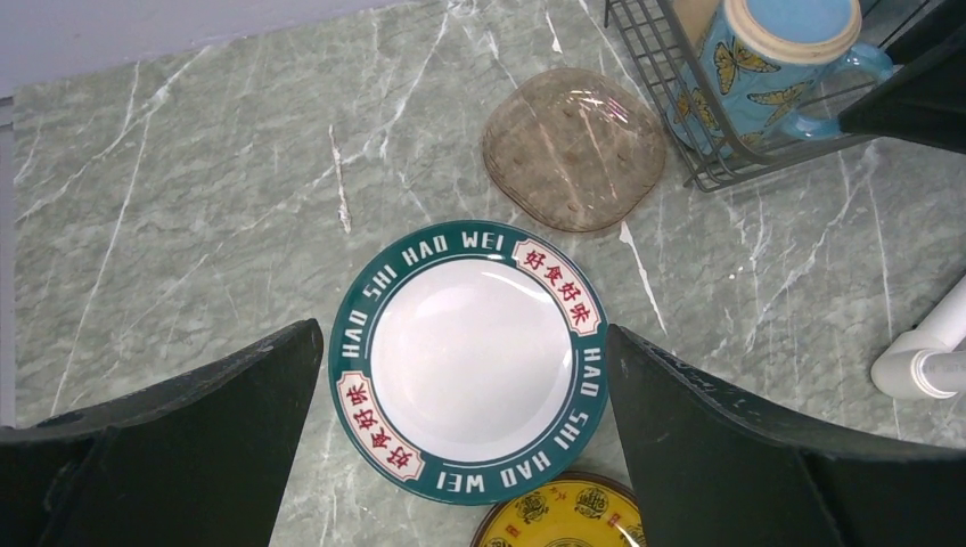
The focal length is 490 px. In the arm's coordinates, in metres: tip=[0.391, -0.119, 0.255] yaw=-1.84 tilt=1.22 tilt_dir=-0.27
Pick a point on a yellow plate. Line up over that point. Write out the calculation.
Yellow plate: at (578, 512)
Going straight down, the gripper lands at: (473, 398)
Error right in the picture ≈ 0.075 m
Error up in the picture ≈ -0.077 m
Picture right, in the arm's axes = (cos(yaw), sin(yaw)) = (cos(-1.84), sin(-1.84)) = (-0.266, -0.964)
Picture up, in the arm's axes = (-sin(yaw), cos(yaw)) = (0.964, -0.266)
Move = error right * picture right + error up * picture up = 0.075 * (-0.266, -0.964) + (-0.077) * (0.964, -0.266) = (-0.094, -0.052) m
Goal = tip + move = (0.391, -0.119) + (-0.094, -0.052) = (0.297, -0.171) m
Distance to move = sqrt((-0.094)^2 + (-0.052)^2) = 0.107 m
Lined up already (within 0.02 m)? 0.107 >= 0.02, so no
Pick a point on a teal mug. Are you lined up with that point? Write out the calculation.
Teal mug: at (776, 42)
Going straight down, the gripper lands at: (473, 398)
Error right in the picture ≈ 0.182 m
Error up in the picture ≈ 0.198 m
Picture right, in the arm's axes = (cos(yaw), sin(yaw)) = (cos(-1.84), sin(-1.84)) = (-0.266, -0.964)
Picture up, in the arm's axes = (-sin(yaw), cos(yaw)) = (0.964, -0.266)
Move = error right * picture right + error up * picture up = 0.182 * (-0.266, -0.964) + 0.198 * (0.964, -0.266) = (0.142, -0.228) m
Goal = tip + move = (0.391, -0.119) + (0.142, -0.228) = (0.533, -0.347) m
Distance to move = sqrt(0.142^2 + (-0.228)^2) = 0.269 m
Lined up (within 0.02 m)? 0.269 >= 0.02, so no
